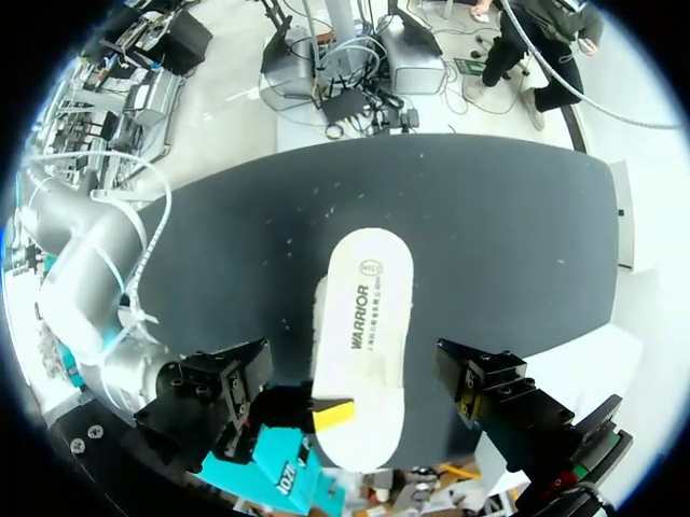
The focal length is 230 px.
Q: Distance of the spot at (x=352, y=390) from the lens (millimetres)? Answer in a sentence.
A: The spot at (x=352, y=390) sits about 170 mm away.
Q: Please tell me the depth of the spot at (x=438, y=162) as seen from the camera. Give it in millimetres. Tell me briefly.
A: Around 278 mm.
Q: In terms of depth, which comes first from the camera: the spot at (x=340, y=245) or the spot at (x=266, y=213)? Answer in a sentence.
A: It looks like the spot at (x=340, y=245) is nearer.
Q: So is the spot at (x=439, y=288) further from the camera than 540 mm, would you say?
A: no
Q: Let me know the depth of the spot at (x=479, y=357). Give it in millimetres. Answer in a sentence.
A: The depth is 74 mm.
Q: Report the depth value at the spot at (x=245, y=99). Give it in millimetres. Answer in a sentence.
A: I'd say 986 mm.
